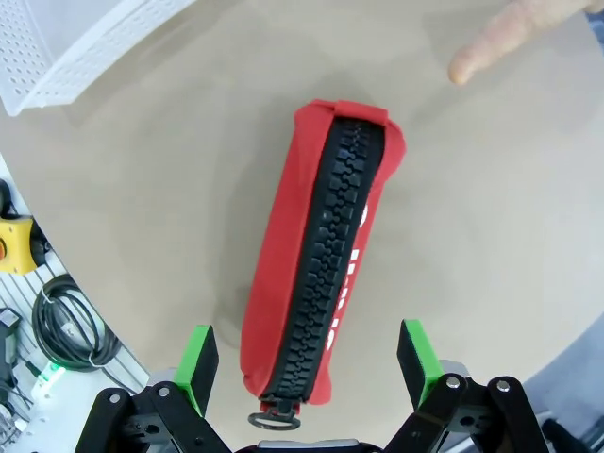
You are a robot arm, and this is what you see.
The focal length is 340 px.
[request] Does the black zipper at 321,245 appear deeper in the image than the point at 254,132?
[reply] nope
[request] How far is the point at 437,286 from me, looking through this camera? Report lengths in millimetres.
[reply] ~283 mm
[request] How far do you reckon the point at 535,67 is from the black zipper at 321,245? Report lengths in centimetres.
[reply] ~26.9 cm
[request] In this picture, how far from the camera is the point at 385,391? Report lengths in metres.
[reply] ~0.309 m
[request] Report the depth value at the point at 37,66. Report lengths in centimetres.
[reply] ~19.9 cm
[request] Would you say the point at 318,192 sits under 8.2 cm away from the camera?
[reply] nope
